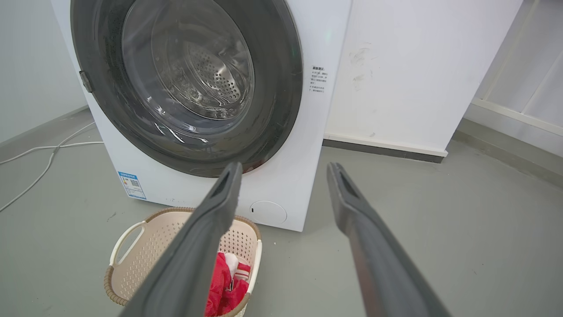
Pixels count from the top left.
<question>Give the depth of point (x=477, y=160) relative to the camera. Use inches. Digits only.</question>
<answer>45.4</answer>
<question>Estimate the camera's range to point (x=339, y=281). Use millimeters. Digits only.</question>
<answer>596</answer>
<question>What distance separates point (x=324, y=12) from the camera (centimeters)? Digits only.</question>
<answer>35.7</answer>
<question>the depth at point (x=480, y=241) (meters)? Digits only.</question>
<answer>0.723</answer>
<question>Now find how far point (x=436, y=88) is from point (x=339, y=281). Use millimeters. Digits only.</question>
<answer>878</answer>
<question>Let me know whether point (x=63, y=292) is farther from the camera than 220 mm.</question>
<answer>Yes</answer>
